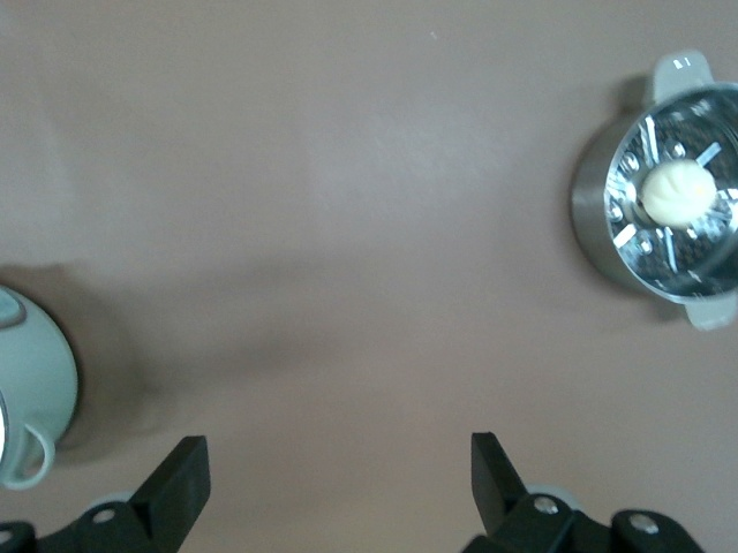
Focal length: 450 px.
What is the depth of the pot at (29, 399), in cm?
48.3
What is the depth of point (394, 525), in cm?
61.1
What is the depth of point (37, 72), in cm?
49.4
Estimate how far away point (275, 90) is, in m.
0.512
